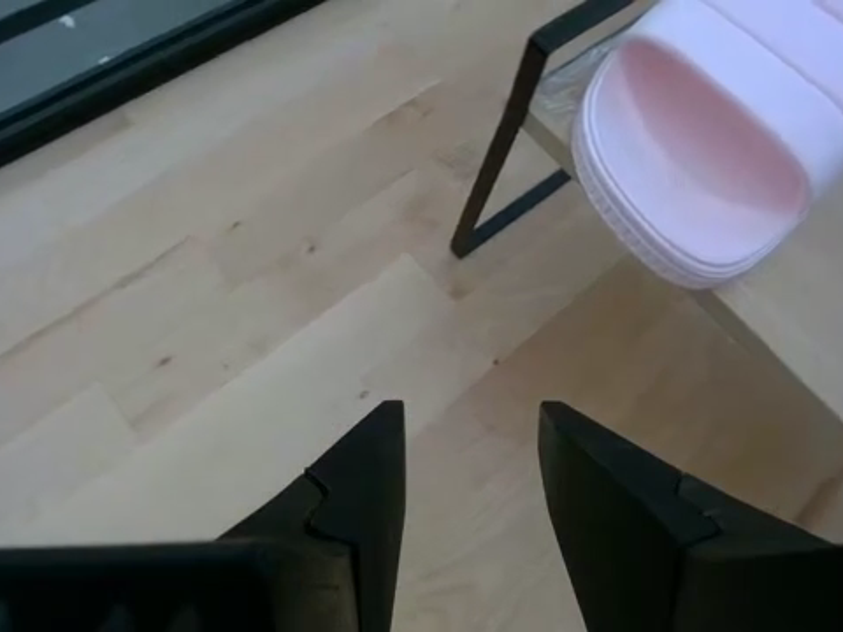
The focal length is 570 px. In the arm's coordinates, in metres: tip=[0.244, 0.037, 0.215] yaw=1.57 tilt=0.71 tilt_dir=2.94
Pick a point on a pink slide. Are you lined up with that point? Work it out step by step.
Pink slide: at (745, 88)
Going straight down, the gripper lands at: (374, 488)
Gap right in the image ≈ 0.109 m
Gap up in the image ≈ 0.121 m
Image right, in the arm's axes = (cos(yaw), sin(yaw)) = (cos(1.57), sin(1.57)) = (0.001, 1.000)
Image up, in the arm's axes = (-sin(yaw), cos(yaw)) = (-1.000, 0.001)
Move = gap right × image right + gap up × image up = 0.109 × (0.001, 1.000) + 0.121 × (-1.000, 0.001) = (-0.121, 0.109) m
Goal = tip + move = (0.244, 0.037) + (-0.121, 0.109) = (0.123, 0.146) m
Length of the move = √((-0.121)² + 0.109²) = 0.163 m
Lined up (within 0.02 m)? 0.163 ≥ 0.02, so no
